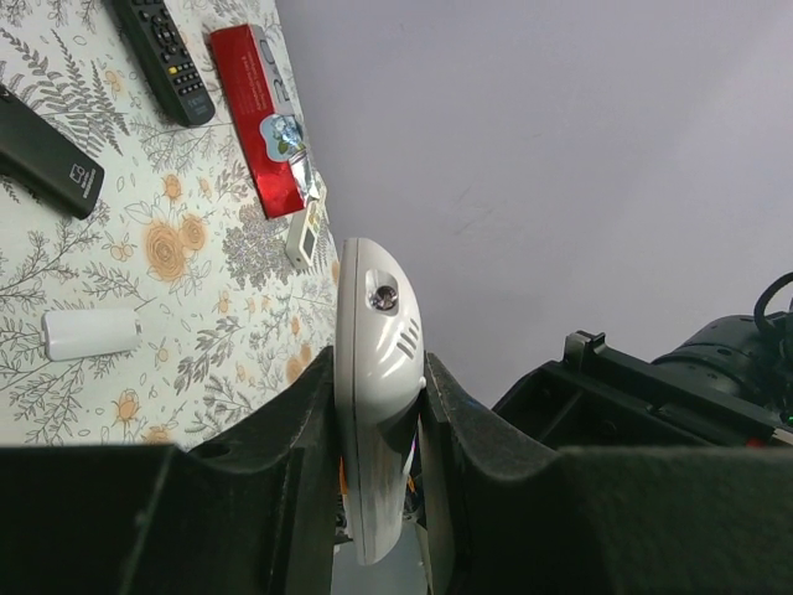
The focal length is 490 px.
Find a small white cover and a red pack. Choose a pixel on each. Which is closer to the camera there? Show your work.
Small white cover: at (88, 334), depth: about 27.9 cm
Red pack: at (258, 110), depth: about 48.1 cm
Compare the depths: 27.9 < 48.1
Closer to the camera: small white cover
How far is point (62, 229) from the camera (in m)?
0.277
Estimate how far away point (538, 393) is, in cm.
21.5
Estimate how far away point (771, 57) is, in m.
0.588
